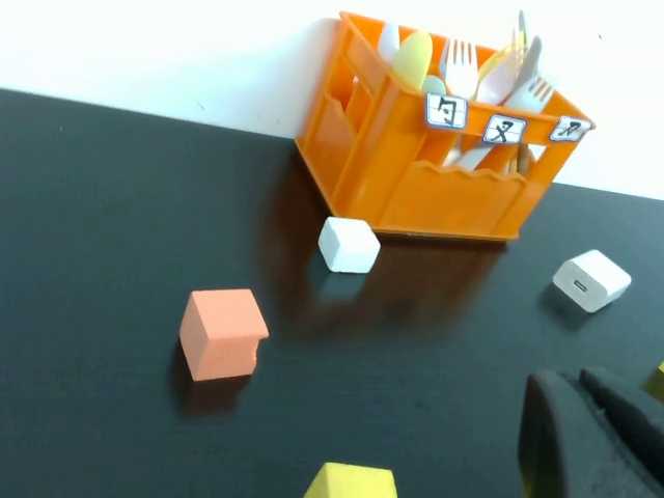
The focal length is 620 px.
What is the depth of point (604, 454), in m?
0.08
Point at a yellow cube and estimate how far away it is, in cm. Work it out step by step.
Position in the image: (337, 479)
Opposite edges: (314, 480), (393, 480)
Size in pixels = 393 - 314 = 79 px
Physical size ≈ 4.0 cm
Depth = focal length × physical size / size in pixels = 620 × 4.0 / 79 = 31.4 cm
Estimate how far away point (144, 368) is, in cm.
35.3
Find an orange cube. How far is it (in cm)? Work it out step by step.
Position in the image: (222, 329)
Opposite edges: (219, 289), (228, 377)
Size in pixels = √((228 - 219)² + (377 - 289)²) = 88 px
Physical size ≈ 5.2 cm
Depth = focal length × physical size / size in pixels = 620 × 5.2 / 88 = 36.6 cm
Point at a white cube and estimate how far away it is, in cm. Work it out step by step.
Position in the image: (349, 244)
Opposite edges: (318, 243), (379, 248)
Size in pixels = √((379 - 318)² + (248 - 243)²) = 61 px
Physical size ≈ 5.0 cm
Depth = focal length × physical size / size in pixels = 620 × 5.0 / 61 = 50.8 cm
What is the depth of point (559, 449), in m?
0.08
